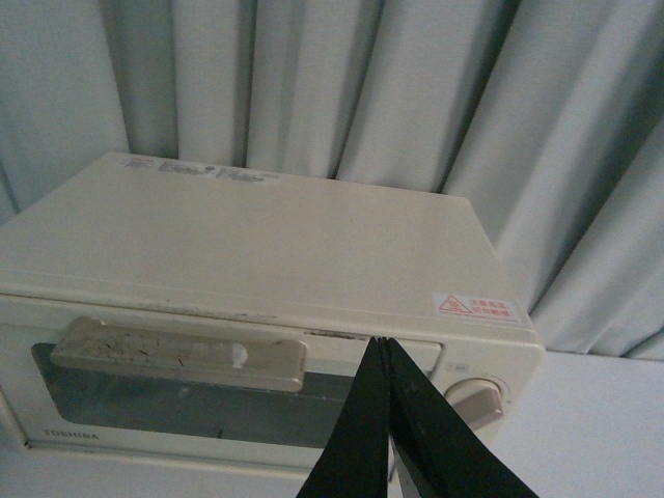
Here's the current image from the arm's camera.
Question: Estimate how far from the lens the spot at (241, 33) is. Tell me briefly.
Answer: The distance between the lens and the spot at (241, 33) is 32.7 cm.

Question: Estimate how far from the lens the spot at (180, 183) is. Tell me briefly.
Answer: The distance between the lens and the spot at (180, 183) is 35.5 cm.

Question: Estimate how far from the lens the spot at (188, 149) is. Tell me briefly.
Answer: The distance between the lens and the spot at (188, 149) is 38.5 cm.

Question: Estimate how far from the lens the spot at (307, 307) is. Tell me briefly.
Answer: The distance between the lens and the spot at (307, 307) is 24.1 cm.

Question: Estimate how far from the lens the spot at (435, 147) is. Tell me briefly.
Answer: The distance between the lens and the spot at (435, 147) is 38.4 cm.

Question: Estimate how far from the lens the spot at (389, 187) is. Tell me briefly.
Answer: The distance between the lens and the spot at (389, 187) is 40.3 cm.

